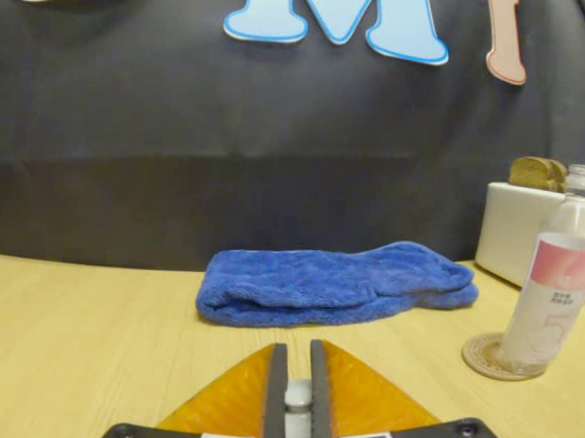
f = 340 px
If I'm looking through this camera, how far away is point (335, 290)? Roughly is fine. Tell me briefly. Point (335, 290) is at a depth of 40 centimetres.
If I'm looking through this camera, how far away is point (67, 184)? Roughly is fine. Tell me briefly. Point (67, 184) is at a depth of 43 centimetres.
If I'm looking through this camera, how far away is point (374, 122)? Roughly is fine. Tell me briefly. Point (374, 122) is at a depth of 50 centimetres.
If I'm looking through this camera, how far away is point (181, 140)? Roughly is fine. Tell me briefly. Point (181, 140) is at a depth of 45 centimetres.
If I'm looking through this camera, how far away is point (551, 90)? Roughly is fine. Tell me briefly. Point (551, 90) is at a depth of 55 centimetres.
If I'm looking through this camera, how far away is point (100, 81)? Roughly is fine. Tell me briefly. Point (100, 81) is at a depth of 40 centimetres.
